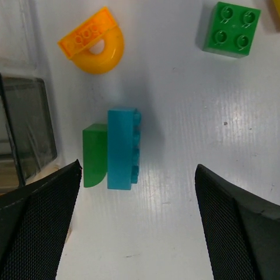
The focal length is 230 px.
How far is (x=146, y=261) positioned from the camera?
23.6 centimetres

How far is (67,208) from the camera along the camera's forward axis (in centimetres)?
12.9

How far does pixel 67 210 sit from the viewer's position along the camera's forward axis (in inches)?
5.03

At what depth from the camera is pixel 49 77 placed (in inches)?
7.81

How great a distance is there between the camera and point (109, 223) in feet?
0.75

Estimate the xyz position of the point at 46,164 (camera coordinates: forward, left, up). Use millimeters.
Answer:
(188, 77, -20)

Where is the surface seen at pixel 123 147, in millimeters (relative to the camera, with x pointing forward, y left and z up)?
(173, 13, -6)

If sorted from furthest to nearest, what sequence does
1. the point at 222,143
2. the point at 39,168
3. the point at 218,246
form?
the point at 222,143, the point at 39,168, the point at 218,246

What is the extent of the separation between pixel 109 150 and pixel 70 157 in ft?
0.19

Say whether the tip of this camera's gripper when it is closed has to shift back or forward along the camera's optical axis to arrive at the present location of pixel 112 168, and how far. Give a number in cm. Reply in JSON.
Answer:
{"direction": "forward", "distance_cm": 2.9}

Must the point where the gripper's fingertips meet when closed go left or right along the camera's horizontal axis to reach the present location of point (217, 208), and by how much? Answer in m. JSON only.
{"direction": "right", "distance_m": 0.037}

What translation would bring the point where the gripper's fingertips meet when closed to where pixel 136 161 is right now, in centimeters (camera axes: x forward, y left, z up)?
(3.3, 0.1, 0.2)

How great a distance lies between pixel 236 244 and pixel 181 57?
150 mm

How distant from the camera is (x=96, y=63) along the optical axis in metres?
0.19

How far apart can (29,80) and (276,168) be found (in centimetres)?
22.2

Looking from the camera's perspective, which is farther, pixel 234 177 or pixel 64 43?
pixel 234 177

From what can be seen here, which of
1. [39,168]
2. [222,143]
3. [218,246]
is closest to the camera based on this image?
[218,246]

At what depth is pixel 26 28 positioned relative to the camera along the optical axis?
0.19m

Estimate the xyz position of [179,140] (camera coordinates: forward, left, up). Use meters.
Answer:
(0.203, -0.035, 0.000)

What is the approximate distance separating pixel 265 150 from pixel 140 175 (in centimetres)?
11.5

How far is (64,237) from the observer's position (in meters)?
0.12

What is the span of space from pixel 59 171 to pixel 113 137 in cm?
5.5

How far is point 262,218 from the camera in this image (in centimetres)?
6.4

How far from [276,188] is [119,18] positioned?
20.4cm

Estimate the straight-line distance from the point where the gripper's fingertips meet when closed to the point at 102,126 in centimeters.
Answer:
6.1

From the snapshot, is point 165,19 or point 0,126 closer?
point 165,19

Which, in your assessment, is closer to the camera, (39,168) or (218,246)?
(218,246)
